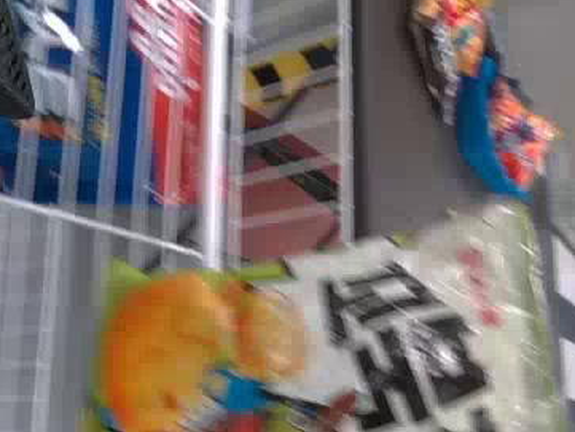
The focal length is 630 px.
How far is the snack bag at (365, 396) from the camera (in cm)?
26.6
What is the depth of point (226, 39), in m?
0.426
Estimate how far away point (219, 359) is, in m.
0.269
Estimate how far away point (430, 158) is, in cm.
118.8
